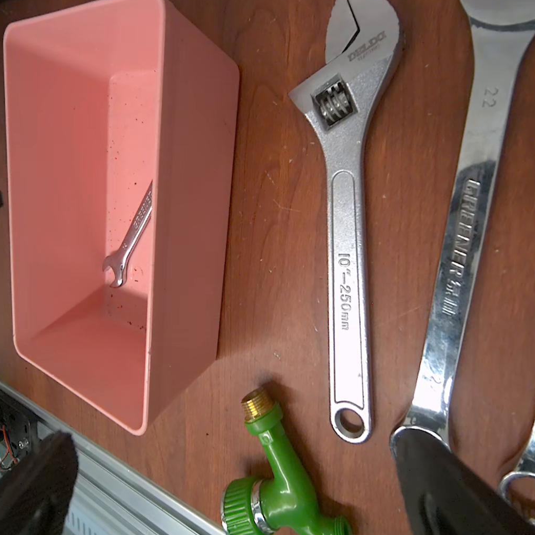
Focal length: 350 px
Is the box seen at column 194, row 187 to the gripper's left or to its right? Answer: left
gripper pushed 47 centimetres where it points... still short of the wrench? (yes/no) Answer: No
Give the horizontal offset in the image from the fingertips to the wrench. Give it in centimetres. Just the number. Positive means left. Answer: +9.9
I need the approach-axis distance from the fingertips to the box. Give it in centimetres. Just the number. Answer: 13.9
